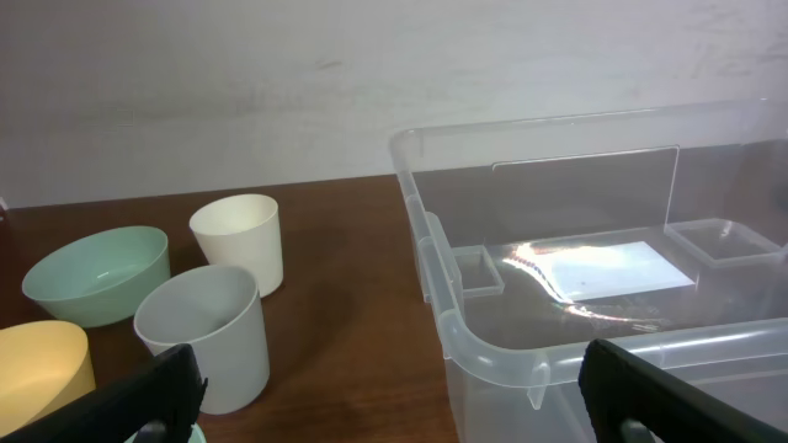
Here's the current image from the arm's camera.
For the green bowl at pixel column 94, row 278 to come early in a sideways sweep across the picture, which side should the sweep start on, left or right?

left

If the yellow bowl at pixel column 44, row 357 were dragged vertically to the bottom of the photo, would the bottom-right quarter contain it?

no

